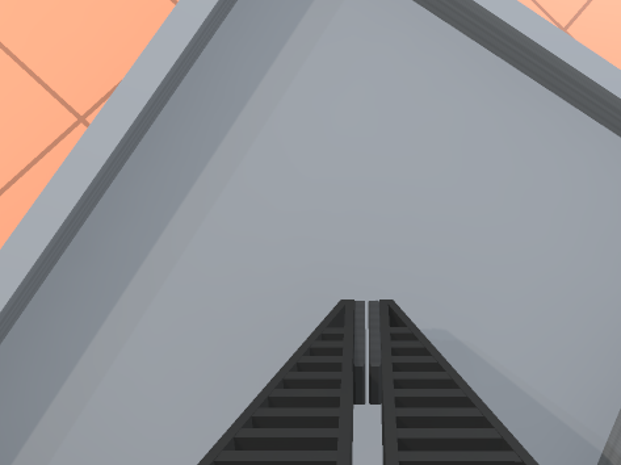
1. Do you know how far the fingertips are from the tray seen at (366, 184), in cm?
Approximately 3.6cm.
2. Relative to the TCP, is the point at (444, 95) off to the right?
yes
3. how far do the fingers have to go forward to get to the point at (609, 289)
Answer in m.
0.029m or so.
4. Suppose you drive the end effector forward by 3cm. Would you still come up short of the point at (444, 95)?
yes
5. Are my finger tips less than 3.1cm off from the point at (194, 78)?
no
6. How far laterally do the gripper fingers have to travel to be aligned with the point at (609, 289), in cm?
My estimate is 6.8cm to the right.
